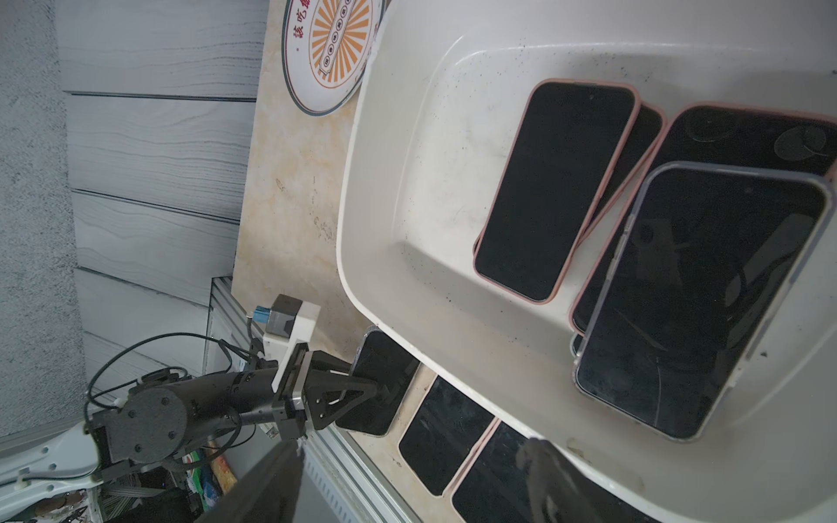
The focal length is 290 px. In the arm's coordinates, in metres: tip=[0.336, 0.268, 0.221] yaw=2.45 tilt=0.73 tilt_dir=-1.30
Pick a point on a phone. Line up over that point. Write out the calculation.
Phone: pixel (576, 124)
Spot straight below the gripper: (552, 324)
Error right in the image: about 0.019 m
Error up in the image: about 0.139 m
Image right, in the arm's axes = (cos(yaw), sin(yaw)) = (cos(2.45), sin(2.45)) = (-0.770, 0.638)
Image up, in the arm's axes = (-sin(yaw), cos(yaw)) = (-0.638, -0.770)
Move = error right * image right + error up * image up = 0.019 * (-0.770, 0.638) + 0.139 * (-0.638, -0.770) = (-0.103, -0.095) m
New position = tip + move = (0.336, 0.268) + (-0.103, -0.095) = (0.233, 0.173) m
Length of the move = sqrt((-0.103)^2 + (-0.095)^2) = 0.140 m
Lined up before moving (within 0.02 m)? 0.140 >= 0.02, so no
